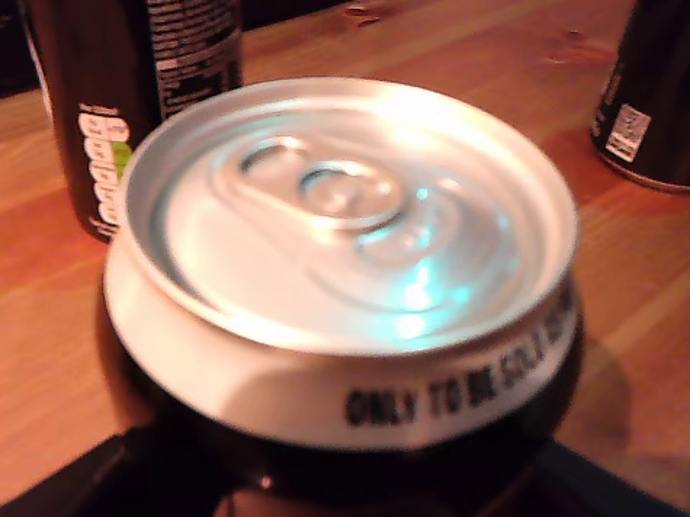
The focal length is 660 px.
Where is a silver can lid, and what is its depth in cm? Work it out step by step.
Pixel: (331, 215)
Edges: (124, 217), (575, 217)
Span in the image = 575 - 124 = 451 px
True span ≈ 5.0 cm
Distance from the camera = focal length * true span / span in the image = 660 * 5.0 / 451 = 7.3 cm
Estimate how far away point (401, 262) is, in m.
0.067
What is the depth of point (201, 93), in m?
0.199
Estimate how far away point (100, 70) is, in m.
0.186
